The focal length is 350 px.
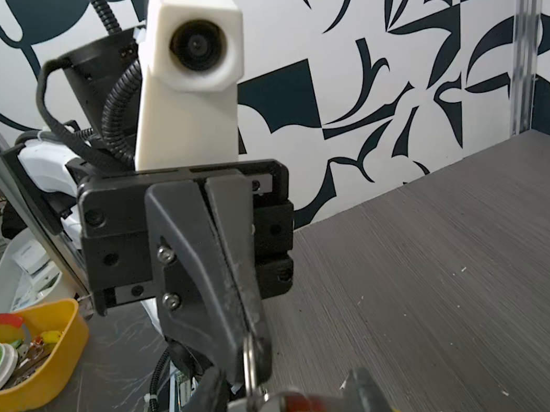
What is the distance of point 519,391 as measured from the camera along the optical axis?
39.0cm

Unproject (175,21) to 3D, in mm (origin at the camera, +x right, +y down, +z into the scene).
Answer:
(-36, -63, 126)

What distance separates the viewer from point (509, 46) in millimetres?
730

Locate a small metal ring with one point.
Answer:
[251,365]

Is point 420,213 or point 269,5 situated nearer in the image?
point 269,5

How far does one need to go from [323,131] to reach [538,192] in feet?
1.335

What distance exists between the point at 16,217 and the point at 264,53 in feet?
2.424

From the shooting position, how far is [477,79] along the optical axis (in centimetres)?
75.0

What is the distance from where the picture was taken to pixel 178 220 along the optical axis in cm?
13.7

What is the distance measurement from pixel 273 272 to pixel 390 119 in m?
0.647

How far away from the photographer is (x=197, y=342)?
141 millimetres

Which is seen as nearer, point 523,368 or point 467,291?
point 523,368

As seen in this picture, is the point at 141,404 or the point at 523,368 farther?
the point at 141,404

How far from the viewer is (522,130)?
2.640 ft

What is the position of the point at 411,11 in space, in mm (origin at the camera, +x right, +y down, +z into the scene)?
(265, -354, 651)

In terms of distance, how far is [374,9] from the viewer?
0.634 m

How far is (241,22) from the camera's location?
13.5 centimetres

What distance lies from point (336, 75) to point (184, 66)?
0.589 meters
